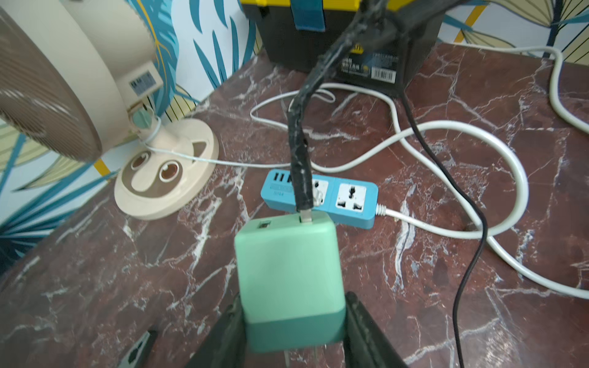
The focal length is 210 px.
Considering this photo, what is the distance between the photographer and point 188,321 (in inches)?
10.65

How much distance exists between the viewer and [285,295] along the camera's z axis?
76mm

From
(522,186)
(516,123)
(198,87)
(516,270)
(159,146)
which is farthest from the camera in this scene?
(198,87)

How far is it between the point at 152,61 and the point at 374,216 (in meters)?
0.398

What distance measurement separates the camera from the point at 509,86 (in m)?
0.320

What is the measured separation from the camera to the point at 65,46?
18.0 cm

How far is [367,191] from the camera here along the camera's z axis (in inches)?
10.34

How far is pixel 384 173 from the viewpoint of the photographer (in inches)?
11.91

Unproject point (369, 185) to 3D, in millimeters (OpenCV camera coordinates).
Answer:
(97, 4, 266)

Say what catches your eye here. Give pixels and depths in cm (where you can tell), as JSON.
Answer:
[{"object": "green adapter cube", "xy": [288, 270], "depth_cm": 7.6}, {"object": "taped black cable", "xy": [299, 165]}]

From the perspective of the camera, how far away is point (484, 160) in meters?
0.276

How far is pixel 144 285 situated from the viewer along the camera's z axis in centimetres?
31.2

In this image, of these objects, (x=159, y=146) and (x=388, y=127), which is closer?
(x=388, y=127)

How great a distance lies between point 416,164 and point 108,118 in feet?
1.287

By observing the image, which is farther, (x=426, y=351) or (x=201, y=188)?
(x=201, y=188)

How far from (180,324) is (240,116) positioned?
0.362m

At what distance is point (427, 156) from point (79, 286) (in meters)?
0.583

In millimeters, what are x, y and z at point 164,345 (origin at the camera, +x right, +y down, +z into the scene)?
(-166, 195, 263)
